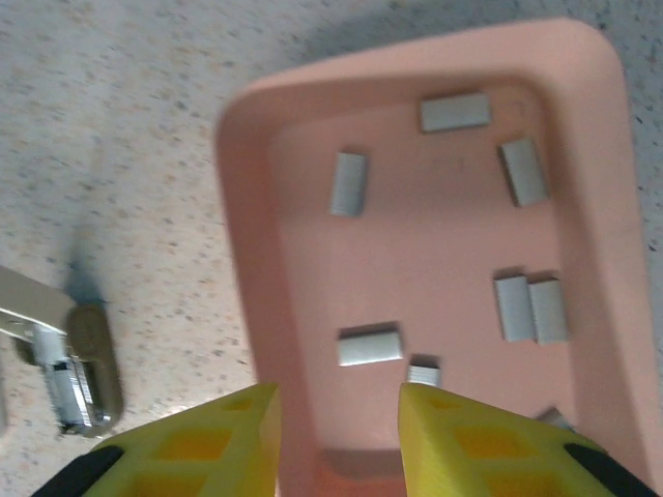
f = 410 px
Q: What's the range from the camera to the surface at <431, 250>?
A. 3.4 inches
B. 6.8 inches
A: B. 6.8 inches
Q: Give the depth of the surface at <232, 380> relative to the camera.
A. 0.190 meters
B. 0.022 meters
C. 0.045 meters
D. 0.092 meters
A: A. 0.190 meters
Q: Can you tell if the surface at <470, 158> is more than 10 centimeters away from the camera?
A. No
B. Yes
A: B. Yes
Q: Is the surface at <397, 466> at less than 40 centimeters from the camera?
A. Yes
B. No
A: A. Yes
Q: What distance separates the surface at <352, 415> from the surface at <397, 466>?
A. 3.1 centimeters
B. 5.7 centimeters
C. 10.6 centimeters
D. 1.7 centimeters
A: A. 3.1 centimeters
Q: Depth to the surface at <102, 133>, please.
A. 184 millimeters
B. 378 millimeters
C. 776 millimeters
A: A. 184 millimeters
